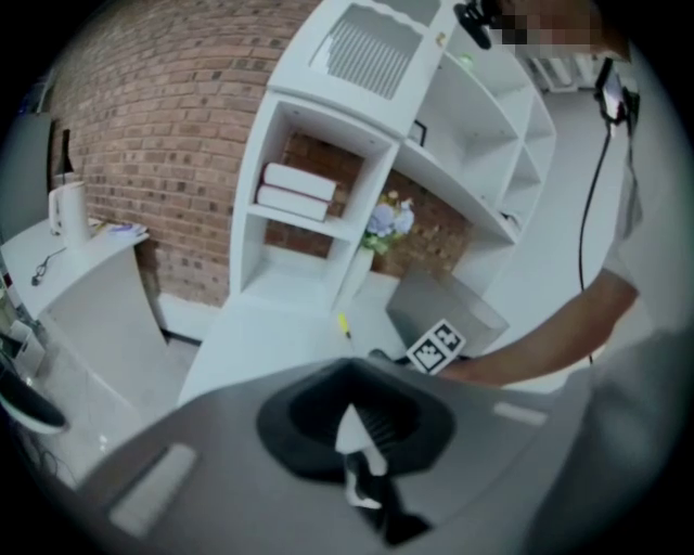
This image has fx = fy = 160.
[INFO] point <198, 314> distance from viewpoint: 708 mm
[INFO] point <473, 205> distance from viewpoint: 456 mm
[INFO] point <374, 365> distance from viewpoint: 92 mm
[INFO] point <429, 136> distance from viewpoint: 468 mm
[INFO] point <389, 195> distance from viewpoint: 471 mm
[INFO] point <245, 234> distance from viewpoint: 348 mm
